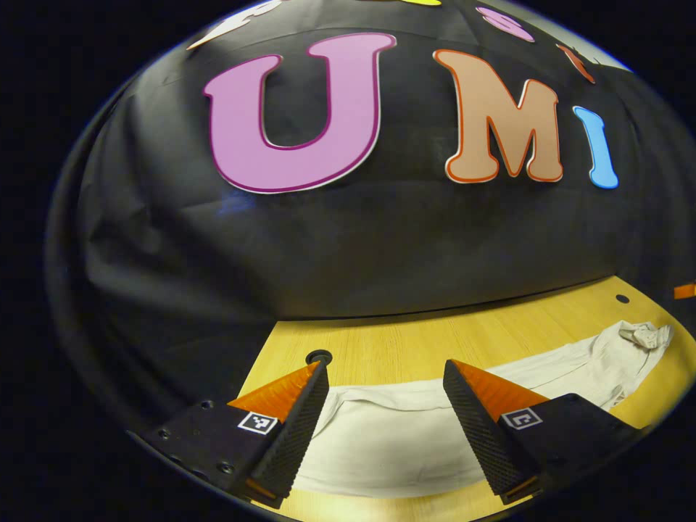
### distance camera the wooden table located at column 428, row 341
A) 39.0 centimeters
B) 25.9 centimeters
A

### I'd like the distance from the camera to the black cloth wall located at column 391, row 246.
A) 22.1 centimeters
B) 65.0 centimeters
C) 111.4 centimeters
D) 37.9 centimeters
D

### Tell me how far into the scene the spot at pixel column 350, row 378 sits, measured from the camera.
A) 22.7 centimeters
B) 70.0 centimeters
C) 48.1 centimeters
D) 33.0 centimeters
D

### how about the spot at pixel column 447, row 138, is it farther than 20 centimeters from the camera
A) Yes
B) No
A

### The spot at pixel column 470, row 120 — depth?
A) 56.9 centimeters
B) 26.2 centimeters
B

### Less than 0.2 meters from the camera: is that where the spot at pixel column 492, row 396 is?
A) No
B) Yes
B

